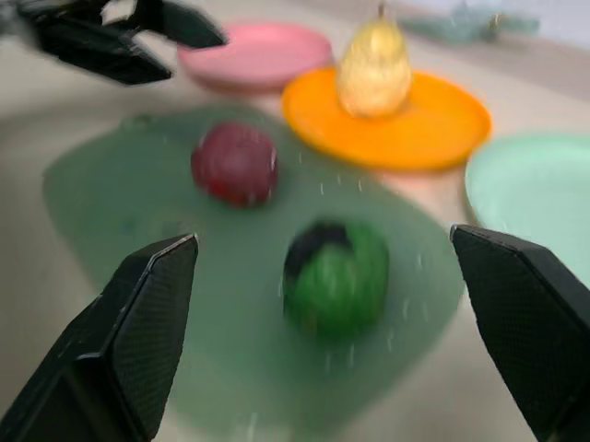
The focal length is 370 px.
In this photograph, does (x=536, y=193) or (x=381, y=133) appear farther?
(x=381, y=133)

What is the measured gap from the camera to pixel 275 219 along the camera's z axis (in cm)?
25.7

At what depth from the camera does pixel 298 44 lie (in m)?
0.485

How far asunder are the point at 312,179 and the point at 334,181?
0.058ft

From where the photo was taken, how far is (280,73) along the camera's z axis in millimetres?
428

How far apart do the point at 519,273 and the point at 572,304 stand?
11 millimetres

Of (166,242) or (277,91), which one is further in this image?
(277,91)

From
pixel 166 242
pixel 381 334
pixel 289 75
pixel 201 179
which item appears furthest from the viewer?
pixel 289 75

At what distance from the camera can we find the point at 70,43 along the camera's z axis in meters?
0.219

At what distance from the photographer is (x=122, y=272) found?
0.234 feet

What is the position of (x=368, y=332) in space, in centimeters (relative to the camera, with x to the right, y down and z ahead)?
(4.1, 6.0, 19.5)

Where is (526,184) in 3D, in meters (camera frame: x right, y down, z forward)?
(0.185, -0.028, 0.282)

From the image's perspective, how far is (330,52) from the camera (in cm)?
45.7

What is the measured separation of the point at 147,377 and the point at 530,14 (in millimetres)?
703

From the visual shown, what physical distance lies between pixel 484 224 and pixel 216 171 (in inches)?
7.17

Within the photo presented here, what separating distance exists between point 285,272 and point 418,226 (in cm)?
12.0

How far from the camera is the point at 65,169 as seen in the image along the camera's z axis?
0.296 metres

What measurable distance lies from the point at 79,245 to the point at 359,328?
18.8 cm

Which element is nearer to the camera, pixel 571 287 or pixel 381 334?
pixel 571 287

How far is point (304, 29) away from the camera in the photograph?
50.0 centimetres

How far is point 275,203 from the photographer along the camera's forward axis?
0.269 metres

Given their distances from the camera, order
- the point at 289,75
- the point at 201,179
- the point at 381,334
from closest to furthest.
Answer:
the point at 381,334, the point at 201,179, the point at 289,75

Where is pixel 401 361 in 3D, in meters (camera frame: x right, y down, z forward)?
(0.056, 0.072, 0.184)
